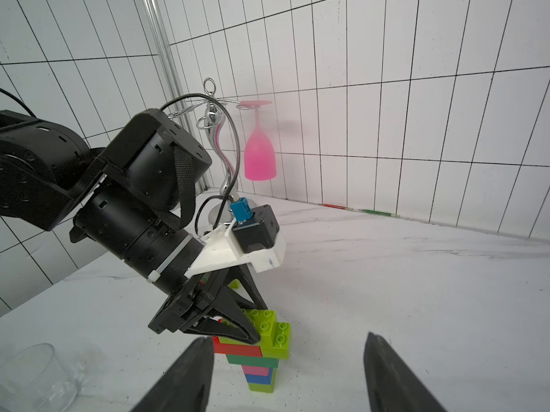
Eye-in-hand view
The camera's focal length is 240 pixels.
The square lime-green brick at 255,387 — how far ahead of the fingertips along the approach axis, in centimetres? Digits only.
12.5
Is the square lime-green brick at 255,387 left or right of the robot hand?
left
